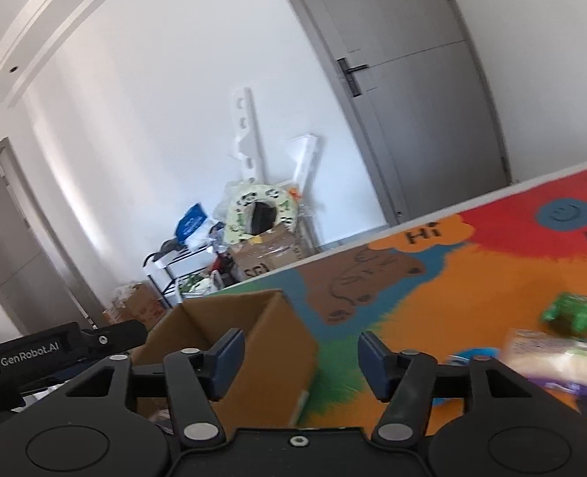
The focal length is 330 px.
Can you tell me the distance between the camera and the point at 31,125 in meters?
1.99

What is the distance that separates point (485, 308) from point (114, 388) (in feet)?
1.07

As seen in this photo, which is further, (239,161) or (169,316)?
(239,161)

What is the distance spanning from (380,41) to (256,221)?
48.00 inches

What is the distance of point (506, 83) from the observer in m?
1.28

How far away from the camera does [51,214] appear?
2.20 metres

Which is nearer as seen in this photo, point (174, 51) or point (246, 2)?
point (246, 2)

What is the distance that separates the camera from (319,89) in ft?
5.61

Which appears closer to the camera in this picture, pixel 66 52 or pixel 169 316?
pixel 169 316

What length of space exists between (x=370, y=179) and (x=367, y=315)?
1626 mm

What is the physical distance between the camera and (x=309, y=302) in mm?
451

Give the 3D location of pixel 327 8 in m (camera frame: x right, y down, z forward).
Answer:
(0.180, -1.271, 1.500)

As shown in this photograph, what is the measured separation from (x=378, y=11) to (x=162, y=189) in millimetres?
1744

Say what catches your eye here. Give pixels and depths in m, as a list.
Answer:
- green packet (571, 313): 0.191 m
- desk (445, 302): 0.328 m
- pale wrapped packet (573, 359): 0.156 m

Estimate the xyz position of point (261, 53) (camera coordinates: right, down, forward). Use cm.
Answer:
(-18.2, -104.4, 165.9)

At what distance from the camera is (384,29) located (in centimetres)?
150.8

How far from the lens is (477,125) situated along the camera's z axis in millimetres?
1645

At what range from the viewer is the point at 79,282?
2.35 meters
